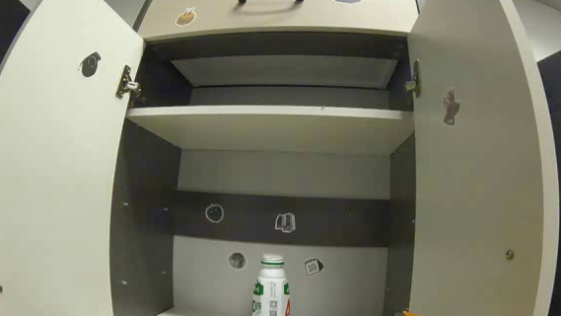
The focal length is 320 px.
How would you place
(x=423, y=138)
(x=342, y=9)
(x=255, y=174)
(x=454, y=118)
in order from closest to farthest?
(x=454, y=118) < (x=423, y=138) < (x=342, y=9) < (x=255, y=174)

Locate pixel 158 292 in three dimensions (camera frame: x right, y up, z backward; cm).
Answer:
(-27.7, -32.7, -59.8)

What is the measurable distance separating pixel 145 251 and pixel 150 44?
0.446 meters

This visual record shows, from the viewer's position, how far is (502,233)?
0.594ft

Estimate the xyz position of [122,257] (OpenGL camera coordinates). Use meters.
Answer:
(-0.278, -0.188, -0.474)

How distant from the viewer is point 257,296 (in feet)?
1.617

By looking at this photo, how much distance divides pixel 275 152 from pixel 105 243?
443 mm

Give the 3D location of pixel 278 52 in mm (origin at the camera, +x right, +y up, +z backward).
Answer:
(-7, 227, -570)

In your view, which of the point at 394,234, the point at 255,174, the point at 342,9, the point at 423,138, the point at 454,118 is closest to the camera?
the point at 454,118

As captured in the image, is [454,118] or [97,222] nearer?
[454,118]

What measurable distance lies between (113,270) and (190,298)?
11.78 inches

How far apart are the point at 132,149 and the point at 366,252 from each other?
54.8cm

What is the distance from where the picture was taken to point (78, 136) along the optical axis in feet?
1.193

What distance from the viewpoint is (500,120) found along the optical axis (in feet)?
0.643

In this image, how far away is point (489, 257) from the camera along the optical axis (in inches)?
7.64

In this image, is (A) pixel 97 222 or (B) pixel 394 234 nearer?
(A) pixel 97 222

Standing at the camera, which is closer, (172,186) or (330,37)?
(330,37)

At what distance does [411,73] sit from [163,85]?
0.479 meters

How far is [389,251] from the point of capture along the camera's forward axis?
63.7cm

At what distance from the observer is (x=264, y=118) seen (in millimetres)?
495

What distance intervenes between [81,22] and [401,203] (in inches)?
24.00

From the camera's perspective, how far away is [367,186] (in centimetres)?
70.1

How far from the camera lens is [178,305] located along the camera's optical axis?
0.671m
